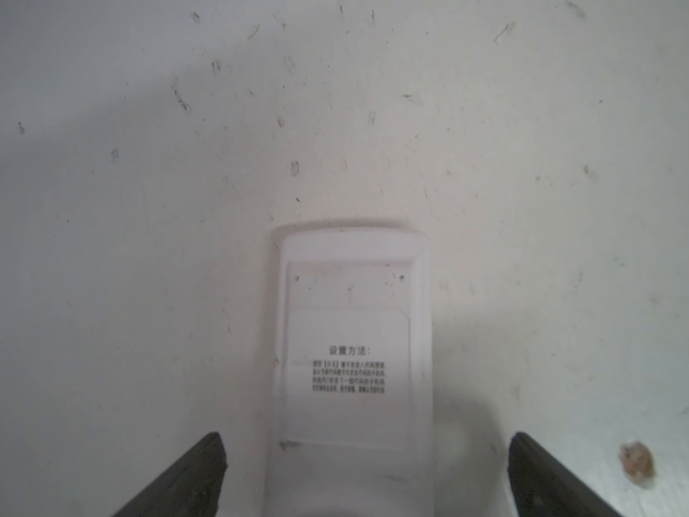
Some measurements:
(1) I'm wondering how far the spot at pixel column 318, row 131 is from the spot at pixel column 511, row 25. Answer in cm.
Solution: 9
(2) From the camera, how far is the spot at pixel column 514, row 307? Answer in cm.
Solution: 10
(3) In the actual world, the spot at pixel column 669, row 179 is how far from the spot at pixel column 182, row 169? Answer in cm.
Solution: 20
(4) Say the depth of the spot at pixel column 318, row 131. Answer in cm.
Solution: 14
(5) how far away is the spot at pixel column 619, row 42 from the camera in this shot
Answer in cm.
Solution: 12
